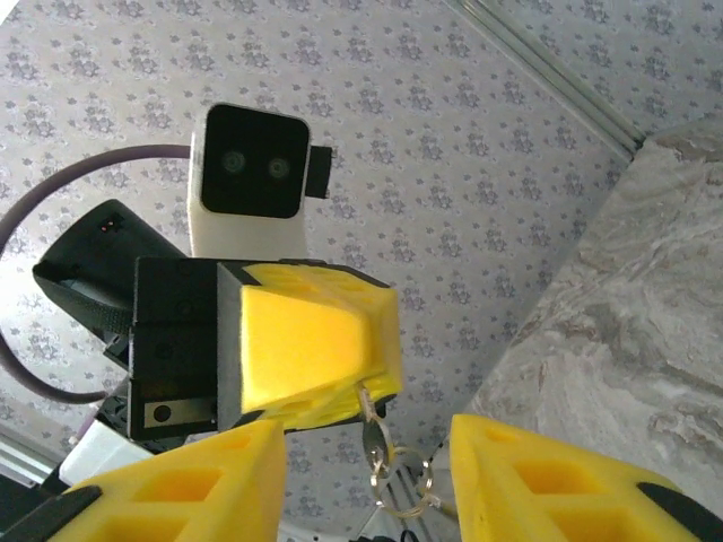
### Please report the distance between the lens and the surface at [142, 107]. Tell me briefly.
676 mm.

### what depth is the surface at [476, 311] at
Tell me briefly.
Close to 783 mm.

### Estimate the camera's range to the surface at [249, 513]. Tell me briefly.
I'd estimate 69 mm.

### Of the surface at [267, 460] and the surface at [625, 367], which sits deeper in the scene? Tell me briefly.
I'd go with the surface at [625, 367].

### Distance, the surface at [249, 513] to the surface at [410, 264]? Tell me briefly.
About 700 mm apart.

